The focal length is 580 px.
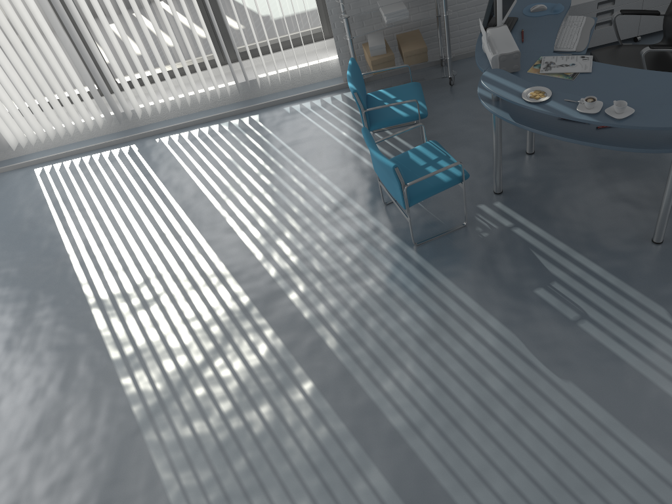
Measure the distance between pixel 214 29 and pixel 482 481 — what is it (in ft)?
15.3

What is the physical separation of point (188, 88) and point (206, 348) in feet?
10.3

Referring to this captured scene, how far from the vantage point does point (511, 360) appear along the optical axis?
125 inches

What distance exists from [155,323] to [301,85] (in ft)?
9.52

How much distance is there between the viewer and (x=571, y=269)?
3513 millimetres

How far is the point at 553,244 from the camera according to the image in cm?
368

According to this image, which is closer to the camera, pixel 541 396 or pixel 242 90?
pixel 541 396

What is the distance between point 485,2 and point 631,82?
213 cm

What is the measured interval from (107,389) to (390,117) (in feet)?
8.81

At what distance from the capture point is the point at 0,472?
337 cm

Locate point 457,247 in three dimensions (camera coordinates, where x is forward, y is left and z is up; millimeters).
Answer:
(3829, -801, 32)

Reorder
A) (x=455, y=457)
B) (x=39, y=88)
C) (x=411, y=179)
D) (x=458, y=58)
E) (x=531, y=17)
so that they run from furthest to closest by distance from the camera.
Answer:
1. (x=39, y=88)
2. (x=458, y=58)
3. (x=531, y=17)
4. (x=411, y=179)
5. (x=455, y=457)

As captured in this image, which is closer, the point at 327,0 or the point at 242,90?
the point at 327,0

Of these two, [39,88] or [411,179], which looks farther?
[39,88]

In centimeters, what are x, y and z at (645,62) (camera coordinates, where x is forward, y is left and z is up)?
(380, -202, 123)

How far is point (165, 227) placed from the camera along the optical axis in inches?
182

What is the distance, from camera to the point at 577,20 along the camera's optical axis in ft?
13.4

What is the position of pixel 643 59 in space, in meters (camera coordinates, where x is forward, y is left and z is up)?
(3.78, -2.00, 1.25)

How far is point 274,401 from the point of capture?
130 inches

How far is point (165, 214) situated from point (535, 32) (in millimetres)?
3104

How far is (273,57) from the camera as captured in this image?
215 inches

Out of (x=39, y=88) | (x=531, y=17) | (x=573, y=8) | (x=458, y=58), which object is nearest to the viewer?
(x=531, y=17)

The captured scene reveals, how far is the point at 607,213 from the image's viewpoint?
3.76 meters
